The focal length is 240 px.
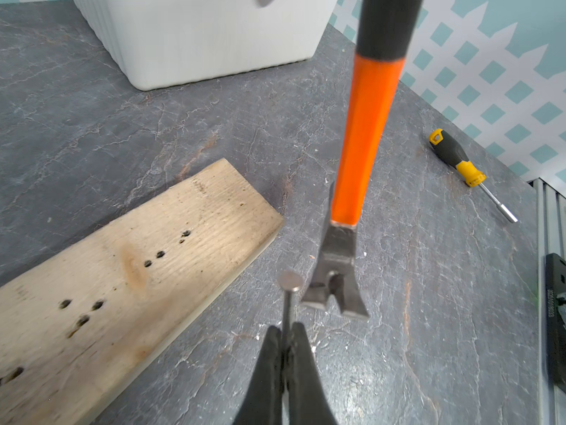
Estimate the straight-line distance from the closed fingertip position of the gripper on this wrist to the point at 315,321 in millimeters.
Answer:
127

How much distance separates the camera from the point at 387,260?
10.60 inches

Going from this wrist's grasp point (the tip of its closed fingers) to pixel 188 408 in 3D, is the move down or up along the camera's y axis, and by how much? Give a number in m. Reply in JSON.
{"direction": "down", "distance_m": 0.073}

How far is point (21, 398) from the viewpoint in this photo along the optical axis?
0.114 m

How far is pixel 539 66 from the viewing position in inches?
16.17

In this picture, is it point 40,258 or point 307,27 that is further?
point 307,27

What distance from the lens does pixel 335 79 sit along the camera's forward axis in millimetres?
427

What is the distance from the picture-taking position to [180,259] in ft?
0.539

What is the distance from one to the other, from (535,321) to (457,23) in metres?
0.492

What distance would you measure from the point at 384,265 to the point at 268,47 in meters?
0.306

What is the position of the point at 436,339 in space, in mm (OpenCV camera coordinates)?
(156, 120, 242)

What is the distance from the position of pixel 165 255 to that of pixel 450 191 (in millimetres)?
409

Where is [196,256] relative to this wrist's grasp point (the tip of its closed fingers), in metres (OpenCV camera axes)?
(-0.062, -0.019, 0.072)

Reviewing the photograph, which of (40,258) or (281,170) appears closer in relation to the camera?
(40,258)

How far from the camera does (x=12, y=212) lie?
0.593 ft

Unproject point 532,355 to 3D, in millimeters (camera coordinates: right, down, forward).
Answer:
(284, 152, 271)

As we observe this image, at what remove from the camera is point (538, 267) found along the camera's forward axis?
1.152 ft

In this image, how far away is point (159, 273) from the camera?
0.156m

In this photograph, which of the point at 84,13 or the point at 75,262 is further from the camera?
the point at 84,13

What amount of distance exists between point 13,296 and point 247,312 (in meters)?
0.139

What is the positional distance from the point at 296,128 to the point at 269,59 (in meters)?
0.110

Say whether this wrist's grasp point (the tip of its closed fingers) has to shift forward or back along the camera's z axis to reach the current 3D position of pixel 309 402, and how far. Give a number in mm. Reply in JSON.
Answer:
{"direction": "back", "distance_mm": 35}

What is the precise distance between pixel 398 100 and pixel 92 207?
1.691ft

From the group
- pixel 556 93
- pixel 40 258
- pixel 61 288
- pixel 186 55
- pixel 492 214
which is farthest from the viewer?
pixel 556 93

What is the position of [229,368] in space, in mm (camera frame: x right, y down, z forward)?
(-39, 107, 177)

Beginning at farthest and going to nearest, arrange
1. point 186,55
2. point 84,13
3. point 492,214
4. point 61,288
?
point 492,214 → point 84,13 → point 186,55 → point 61,288

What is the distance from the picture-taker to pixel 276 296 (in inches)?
8.35
